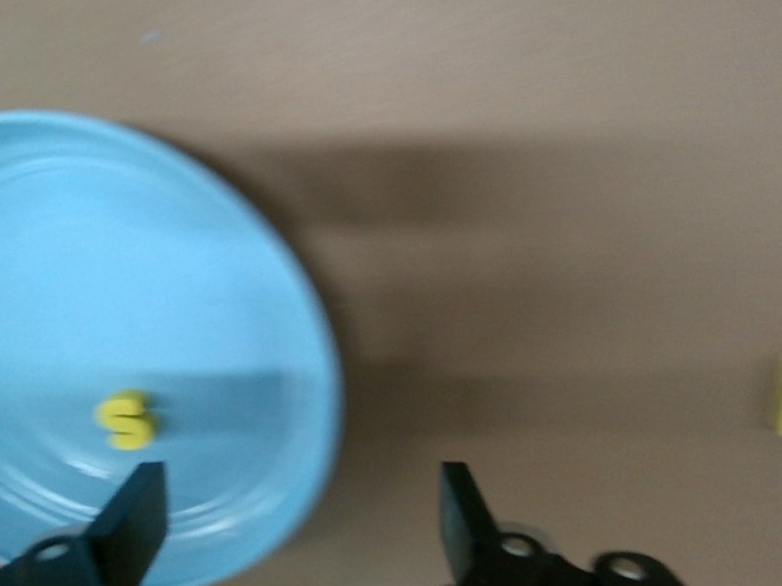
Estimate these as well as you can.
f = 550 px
Q1. Please report the left/right offset of the blue plate seen at (11, 282) from the gripper. I need it in centimeters. Leave out the unit. Count right as positive.
A1. -11.5

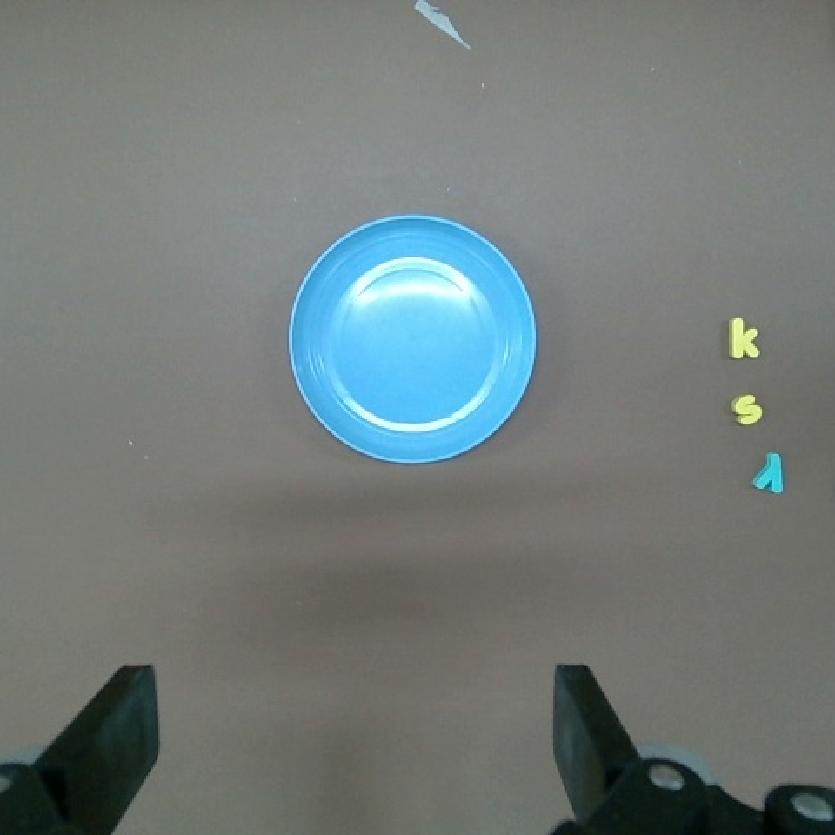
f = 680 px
Q2. Please report the left/right offset of the blue plate seen at (413, 338) from the gripper. I need it in centimeters. Leave out the unit. Positive means right.
A2. +2.0

